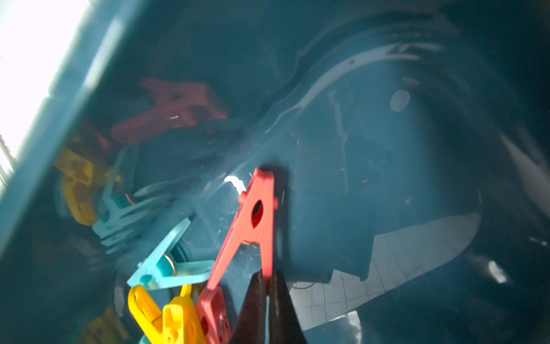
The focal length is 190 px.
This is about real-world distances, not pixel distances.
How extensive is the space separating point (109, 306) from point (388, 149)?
0.589 ft

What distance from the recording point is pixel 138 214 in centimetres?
9.6

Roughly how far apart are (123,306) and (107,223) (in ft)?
0.246

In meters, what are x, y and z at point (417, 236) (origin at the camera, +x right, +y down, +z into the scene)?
(0.061, 0.025, 0.079)

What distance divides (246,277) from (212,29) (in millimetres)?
104

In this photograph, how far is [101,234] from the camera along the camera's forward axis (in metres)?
0.090

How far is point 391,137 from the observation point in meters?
0.073

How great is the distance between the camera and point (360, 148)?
0.076 m

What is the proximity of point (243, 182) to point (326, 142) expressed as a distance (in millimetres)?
42

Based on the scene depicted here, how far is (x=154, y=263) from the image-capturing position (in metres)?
0.106

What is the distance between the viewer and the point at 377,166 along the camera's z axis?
0.076 meters

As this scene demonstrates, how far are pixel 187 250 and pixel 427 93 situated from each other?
0.130 m

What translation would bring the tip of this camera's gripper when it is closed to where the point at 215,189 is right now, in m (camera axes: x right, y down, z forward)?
(-0.028, -0.042, 0.003)

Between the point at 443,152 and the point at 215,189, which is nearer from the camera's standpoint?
the point at 443,152

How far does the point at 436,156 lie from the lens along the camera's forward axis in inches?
2.80

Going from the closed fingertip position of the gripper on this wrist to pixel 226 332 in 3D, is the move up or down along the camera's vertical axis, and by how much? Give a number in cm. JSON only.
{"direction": "down", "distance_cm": 3.4}

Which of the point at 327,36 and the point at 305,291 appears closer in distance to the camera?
the point at 327,36

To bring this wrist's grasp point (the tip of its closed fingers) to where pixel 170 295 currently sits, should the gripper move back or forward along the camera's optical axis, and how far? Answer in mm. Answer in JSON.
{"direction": "forward", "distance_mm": 23}

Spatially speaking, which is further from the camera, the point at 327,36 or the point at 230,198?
the point at 230,198

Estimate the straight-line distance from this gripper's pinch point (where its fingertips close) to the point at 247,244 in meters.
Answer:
0.020

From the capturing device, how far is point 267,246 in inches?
3.44

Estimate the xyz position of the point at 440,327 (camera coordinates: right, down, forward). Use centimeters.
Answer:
(7.6, 6.4, 8.5)

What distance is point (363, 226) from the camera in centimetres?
8.4

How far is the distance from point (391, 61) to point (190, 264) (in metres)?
0.129

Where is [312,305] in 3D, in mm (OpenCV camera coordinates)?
(22, 63, 98)
